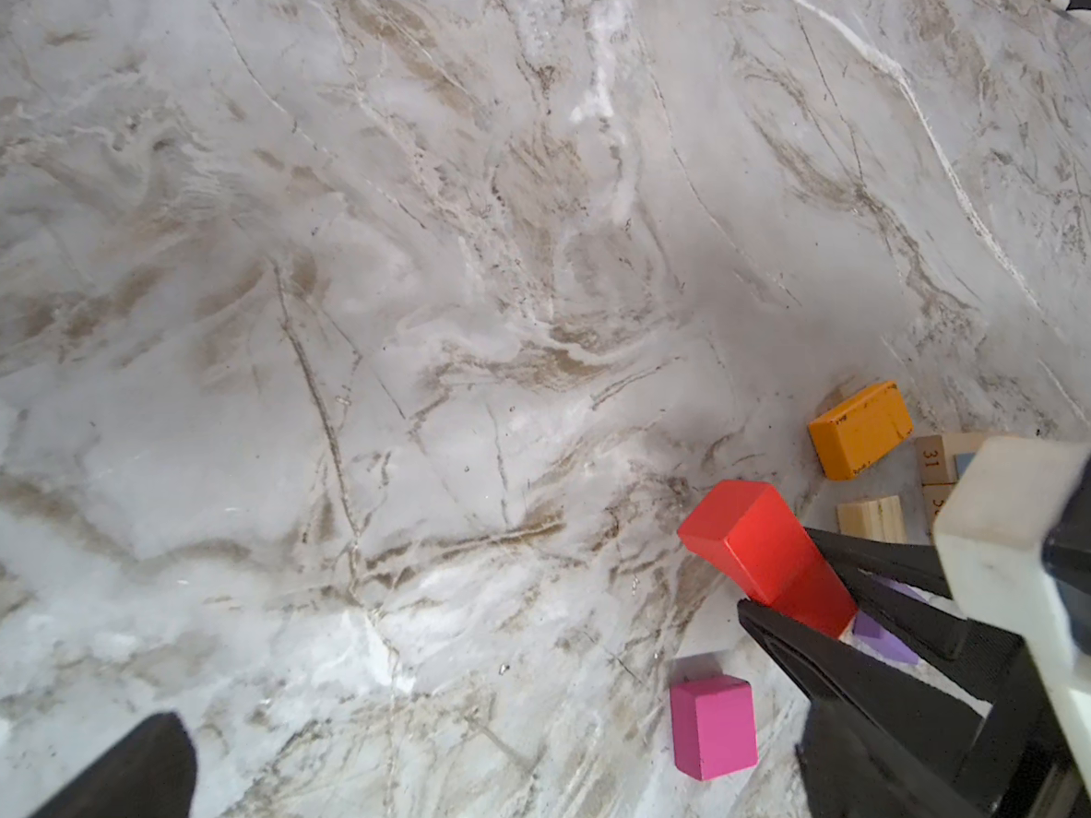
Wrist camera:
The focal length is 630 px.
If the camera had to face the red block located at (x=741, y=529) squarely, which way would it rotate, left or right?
right

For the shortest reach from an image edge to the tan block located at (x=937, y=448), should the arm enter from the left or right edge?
right

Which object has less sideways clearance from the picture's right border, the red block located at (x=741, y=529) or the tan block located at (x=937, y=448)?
the tan block

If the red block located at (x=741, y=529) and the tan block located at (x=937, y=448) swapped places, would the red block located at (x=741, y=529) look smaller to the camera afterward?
yes

